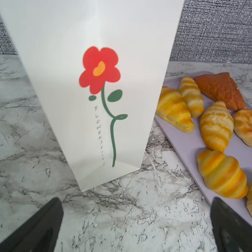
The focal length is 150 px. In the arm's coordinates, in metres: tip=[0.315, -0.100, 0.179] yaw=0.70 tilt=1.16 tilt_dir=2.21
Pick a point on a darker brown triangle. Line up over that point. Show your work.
Darker brown triangle: pixel (219, 92)
Where the gripper would land: (119, 235)
Error right in the picture ≈ 0.245 m
Error up in the picture ≈ 0.281 m
Picture right, in the arm's axes = (cos(yaw), sin(yaw)) = (cos(0.70), sin(0.70)) = (0.765, 0.644)
Picture up, in the arm's axes = (-sin(yaw), cos(yaw)) = (-0.644, 0.765)
Move = error right × picture right + error up × picture up = 0.245 × (0.765, 0.644) + 0.281 × (-0.644, 0.765) = (0.006, 0.373) m
New position = tip + move = (0.315, -0.100) + (0.006, 0.373) = (0.321, 0.273) m
Length of the move = √(0.006² + 0.373²) = 0.373 m
Lined up to begin with (within 0.02 m)? 0.373 ≥ 0.02, so no
